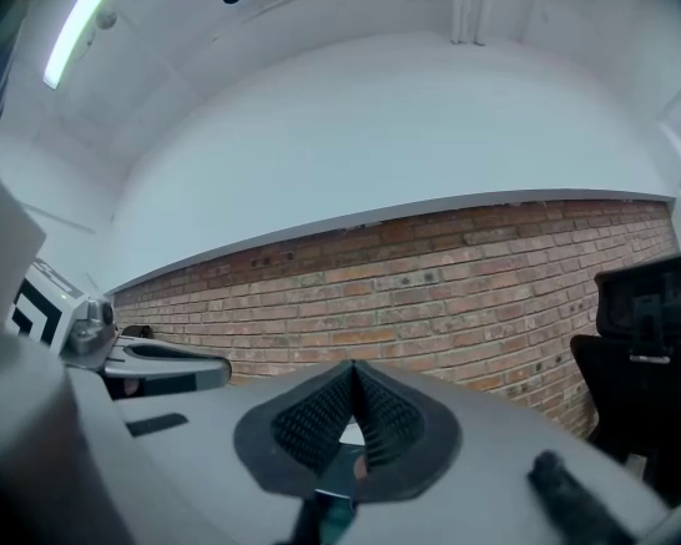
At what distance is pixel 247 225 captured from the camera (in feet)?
2.374

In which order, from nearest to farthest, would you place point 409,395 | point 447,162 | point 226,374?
point 409,395, point 226,374, point 447,162

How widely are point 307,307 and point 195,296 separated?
0.721m

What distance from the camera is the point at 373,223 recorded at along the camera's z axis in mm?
720

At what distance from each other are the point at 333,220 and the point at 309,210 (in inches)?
3.80

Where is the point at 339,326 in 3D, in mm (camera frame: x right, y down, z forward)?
(-3, 199, 686)

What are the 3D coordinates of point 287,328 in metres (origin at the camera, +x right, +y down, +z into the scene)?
(-0.216, 0.228, 0.741)

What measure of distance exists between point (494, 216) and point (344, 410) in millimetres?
843

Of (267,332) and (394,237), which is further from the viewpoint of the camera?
(267,332)

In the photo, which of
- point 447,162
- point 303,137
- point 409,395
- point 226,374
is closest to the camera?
point 409,395

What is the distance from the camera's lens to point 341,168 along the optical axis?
65.3 centimetres

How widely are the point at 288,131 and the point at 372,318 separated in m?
0.938

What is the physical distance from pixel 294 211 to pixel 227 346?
0.702m

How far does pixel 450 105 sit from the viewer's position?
0.585m

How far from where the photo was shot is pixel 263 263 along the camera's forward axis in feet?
2.715

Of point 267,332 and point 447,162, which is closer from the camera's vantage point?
point 447,162

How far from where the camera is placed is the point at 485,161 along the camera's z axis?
1.672 ft

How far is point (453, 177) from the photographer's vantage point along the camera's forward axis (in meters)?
0.534

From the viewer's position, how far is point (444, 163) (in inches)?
21.67

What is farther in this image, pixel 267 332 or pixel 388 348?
pixel 267 332

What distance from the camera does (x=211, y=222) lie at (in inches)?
31.47

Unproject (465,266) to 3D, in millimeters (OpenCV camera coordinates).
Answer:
(454, -22, 601)

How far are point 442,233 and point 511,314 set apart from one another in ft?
1.326
